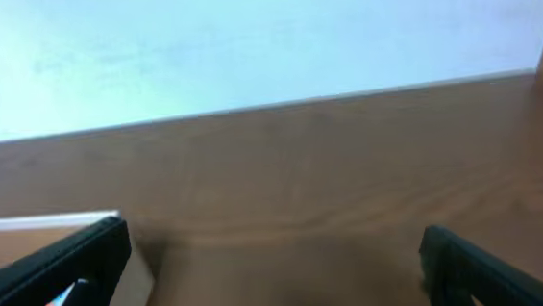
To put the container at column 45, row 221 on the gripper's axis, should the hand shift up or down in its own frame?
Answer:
Move down.
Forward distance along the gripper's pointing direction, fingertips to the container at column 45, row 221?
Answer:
Something like 14.0 cm.
